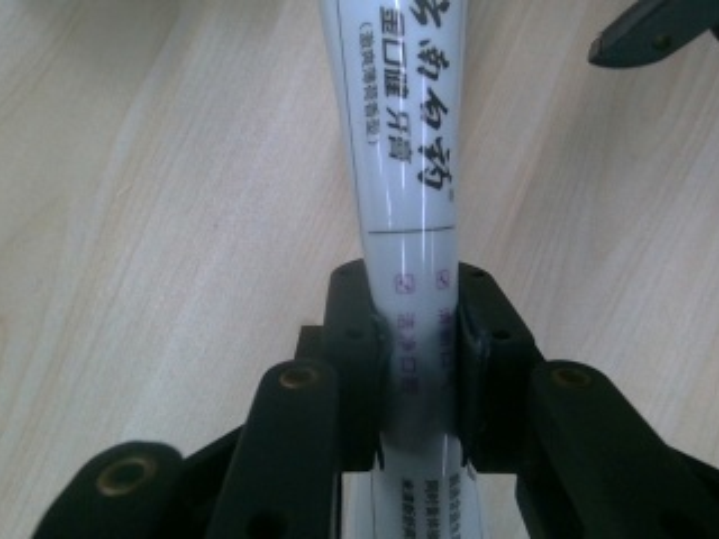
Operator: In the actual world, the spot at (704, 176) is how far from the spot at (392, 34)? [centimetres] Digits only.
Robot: 15.2
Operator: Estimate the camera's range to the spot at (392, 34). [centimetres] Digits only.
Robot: 7.0
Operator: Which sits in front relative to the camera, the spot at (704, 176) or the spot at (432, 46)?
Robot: spot at (432, 46)
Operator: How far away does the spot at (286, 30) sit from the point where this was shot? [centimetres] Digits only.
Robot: 15.8
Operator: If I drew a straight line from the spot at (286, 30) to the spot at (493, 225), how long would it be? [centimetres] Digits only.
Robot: 9.3
